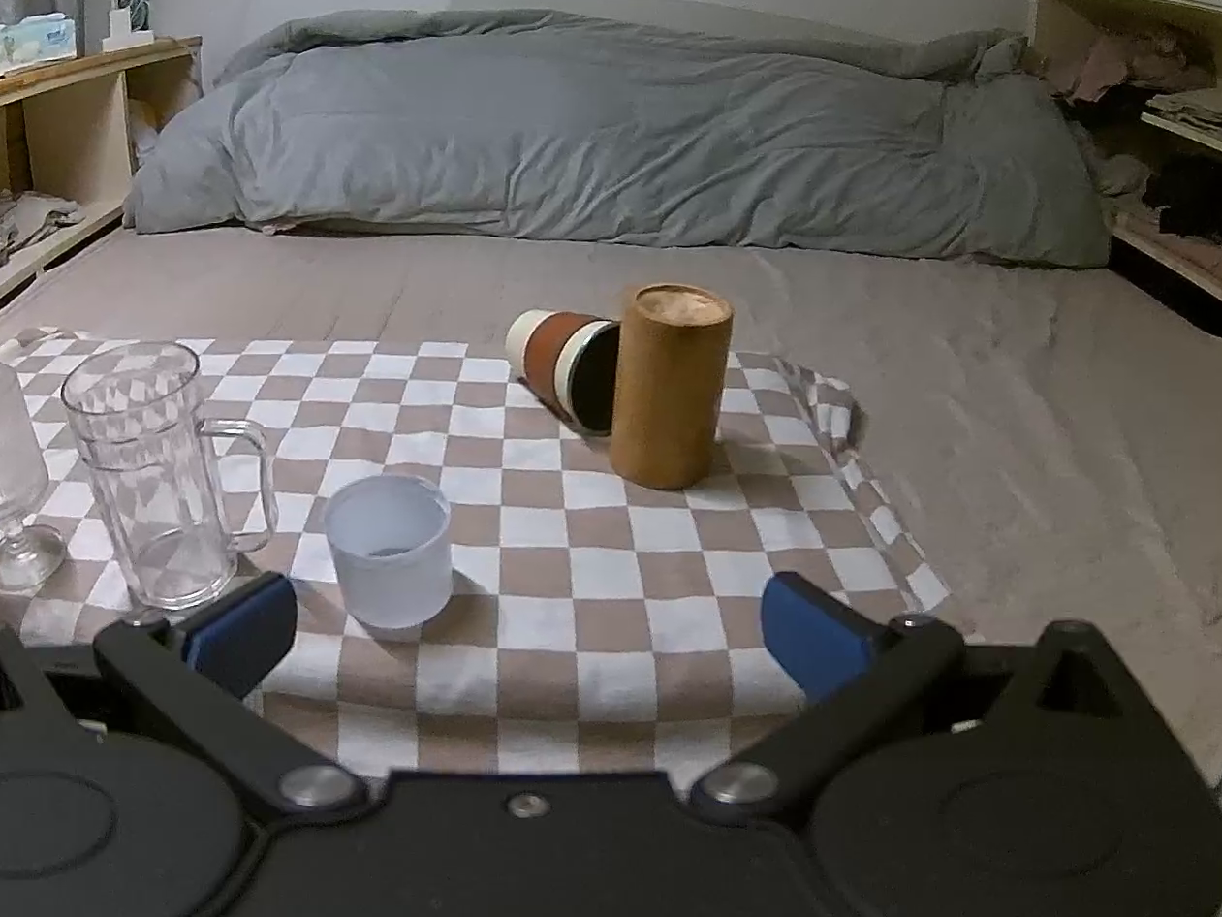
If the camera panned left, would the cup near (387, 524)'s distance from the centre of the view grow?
no
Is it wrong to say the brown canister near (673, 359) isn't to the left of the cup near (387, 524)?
no
